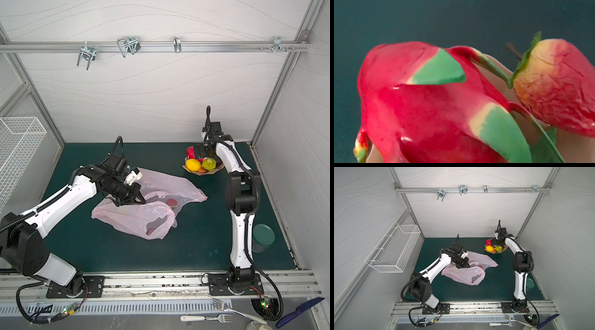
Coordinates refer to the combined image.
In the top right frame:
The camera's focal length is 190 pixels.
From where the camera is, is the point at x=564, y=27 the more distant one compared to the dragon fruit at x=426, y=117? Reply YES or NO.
YES
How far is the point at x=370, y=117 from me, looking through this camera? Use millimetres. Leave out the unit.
104
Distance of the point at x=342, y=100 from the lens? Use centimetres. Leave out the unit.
20.6
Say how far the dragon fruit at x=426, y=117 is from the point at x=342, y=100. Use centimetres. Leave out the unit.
16.0
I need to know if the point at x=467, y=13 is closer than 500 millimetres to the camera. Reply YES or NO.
YES
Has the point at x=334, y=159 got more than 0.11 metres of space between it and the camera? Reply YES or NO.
YES
